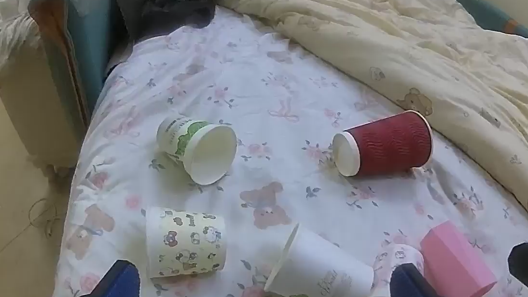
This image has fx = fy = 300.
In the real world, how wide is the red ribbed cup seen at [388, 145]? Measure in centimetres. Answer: 8 cm
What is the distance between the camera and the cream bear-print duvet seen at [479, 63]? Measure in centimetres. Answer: 63 cm
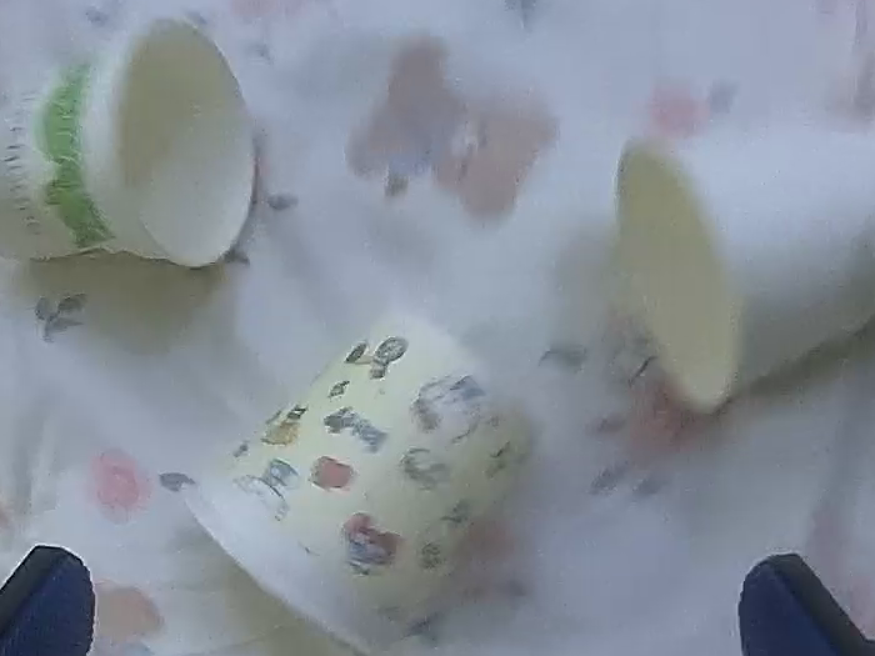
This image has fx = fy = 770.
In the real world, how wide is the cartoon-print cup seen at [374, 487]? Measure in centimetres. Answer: 6 cm
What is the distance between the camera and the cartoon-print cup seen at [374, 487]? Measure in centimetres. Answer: 15 cm
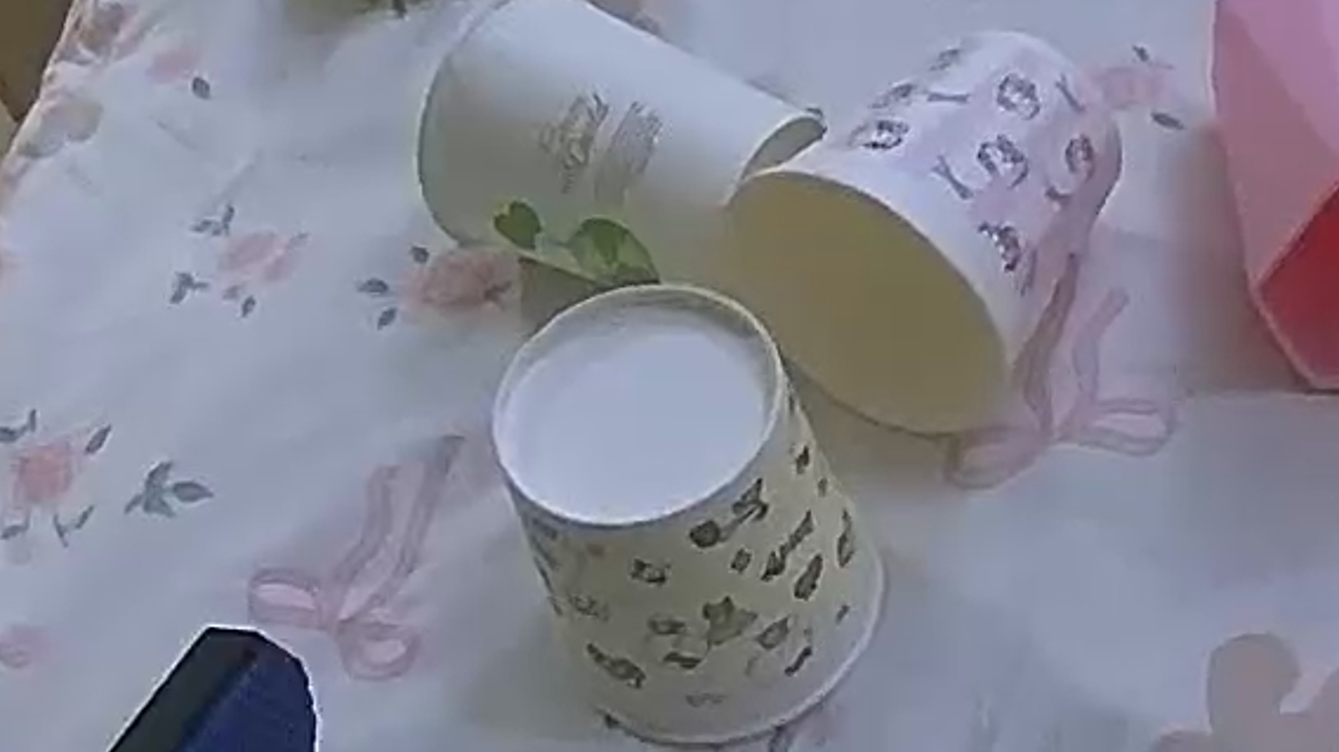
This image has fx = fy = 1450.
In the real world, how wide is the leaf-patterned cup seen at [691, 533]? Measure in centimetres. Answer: 6 cm
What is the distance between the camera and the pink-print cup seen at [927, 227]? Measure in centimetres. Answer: 28 cm
